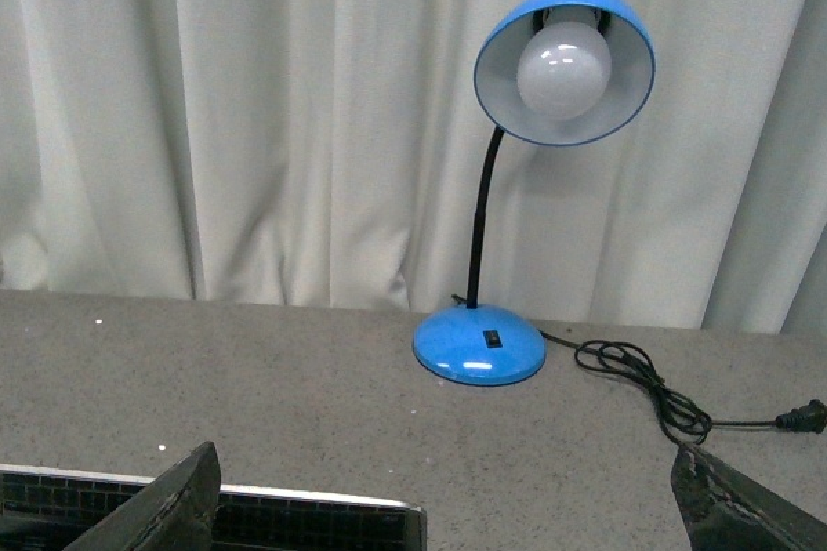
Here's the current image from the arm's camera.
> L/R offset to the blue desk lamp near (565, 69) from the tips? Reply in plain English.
Measured sideways from the fingers, the position of the blue desk lamp near (565, 69) is 10.6 cm right.
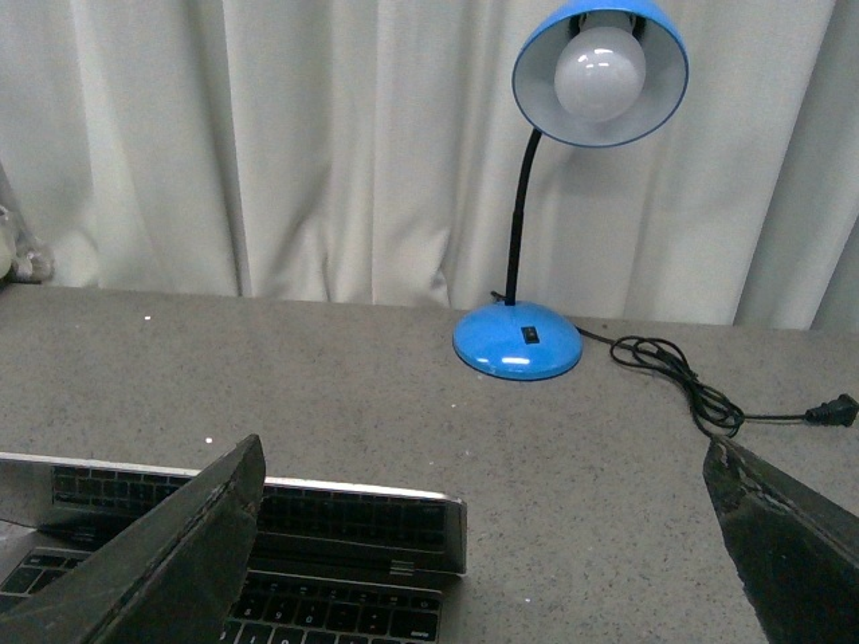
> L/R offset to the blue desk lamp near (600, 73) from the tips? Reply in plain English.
Measured sideways from the fingers, the position of the blue desk lamp near (600, 73) is 10.6 cm right.
